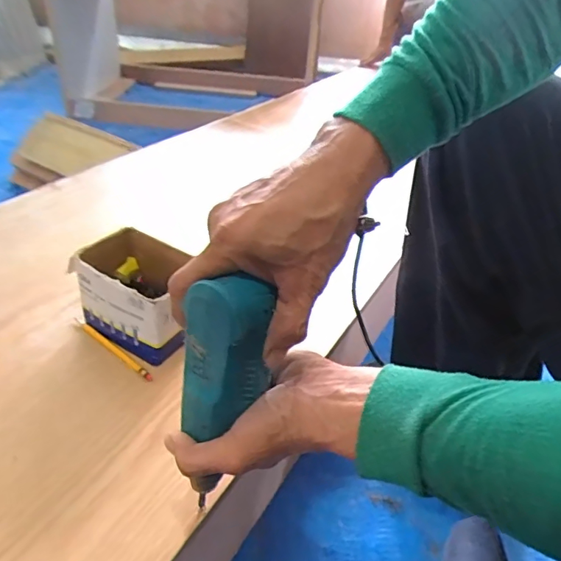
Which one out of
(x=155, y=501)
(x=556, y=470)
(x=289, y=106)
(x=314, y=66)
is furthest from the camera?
(x=314, y=66)

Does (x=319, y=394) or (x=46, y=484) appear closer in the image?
(x=319, y=394)

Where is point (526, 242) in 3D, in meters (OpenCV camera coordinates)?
(0.231, -0.036, 0.447)

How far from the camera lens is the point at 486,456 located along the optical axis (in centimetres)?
25.1

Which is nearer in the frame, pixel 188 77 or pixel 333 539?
pixel 333 539

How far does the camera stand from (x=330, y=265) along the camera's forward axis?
319 mm

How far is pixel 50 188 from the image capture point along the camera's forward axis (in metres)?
0.843

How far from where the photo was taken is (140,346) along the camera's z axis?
0.564 metres

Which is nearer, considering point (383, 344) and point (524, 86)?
point (524, 86)

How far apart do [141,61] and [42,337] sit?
1923 millimetres

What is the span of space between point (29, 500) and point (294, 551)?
0.314 metres

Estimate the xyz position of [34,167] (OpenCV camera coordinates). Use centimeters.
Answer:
(-59.5, -27.4, 115.5)

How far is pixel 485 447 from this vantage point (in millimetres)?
253

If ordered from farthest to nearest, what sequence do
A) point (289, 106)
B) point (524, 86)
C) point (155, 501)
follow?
point (289, 106) → point (155, 501) → point (524, 86)

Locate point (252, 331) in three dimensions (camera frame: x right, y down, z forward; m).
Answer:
(-0.019, 0.034, 0.315)

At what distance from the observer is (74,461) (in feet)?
1.530

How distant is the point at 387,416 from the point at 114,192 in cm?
80.6

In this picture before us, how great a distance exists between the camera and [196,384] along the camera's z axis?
33.9 centimetres

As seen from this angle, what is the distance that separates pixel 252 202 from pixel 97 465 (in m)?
0.322

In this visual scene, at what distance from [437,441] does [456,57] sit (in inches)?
9.32

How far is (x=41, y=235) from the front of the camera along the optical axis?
766 millimetres

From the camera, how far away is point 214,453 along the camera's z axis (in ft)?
1.114

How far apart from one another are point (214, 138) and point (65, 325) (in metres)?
0.723
